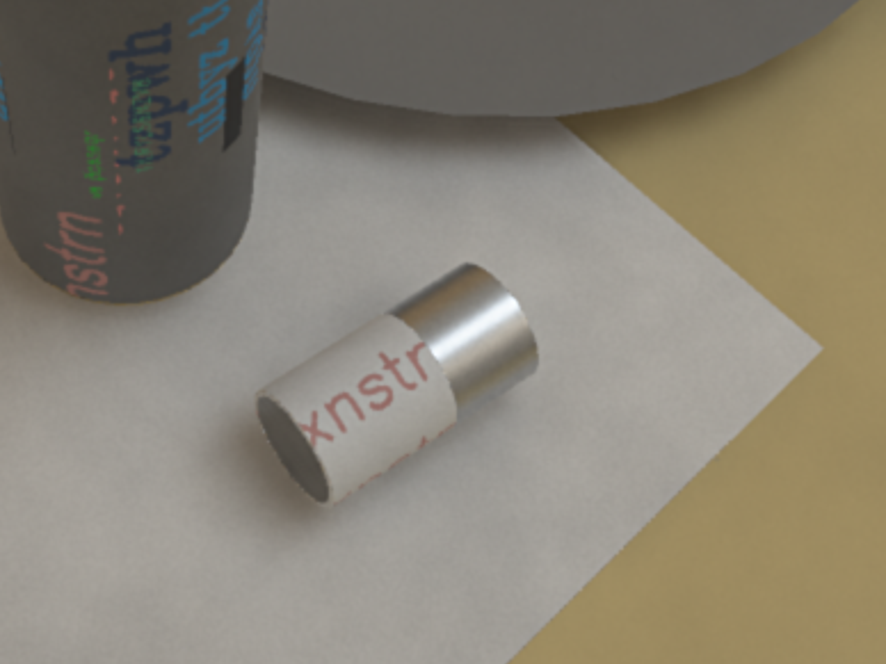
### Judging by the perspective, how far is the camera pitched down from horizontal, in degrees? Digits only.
63

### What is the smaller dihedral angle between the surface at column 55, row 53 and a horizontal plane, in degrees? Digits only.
90

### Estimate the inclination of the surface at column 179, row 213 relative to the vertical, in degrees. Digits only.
0

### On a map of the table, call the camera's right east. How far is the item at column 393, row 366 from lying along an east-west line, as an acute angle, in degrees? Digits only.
38

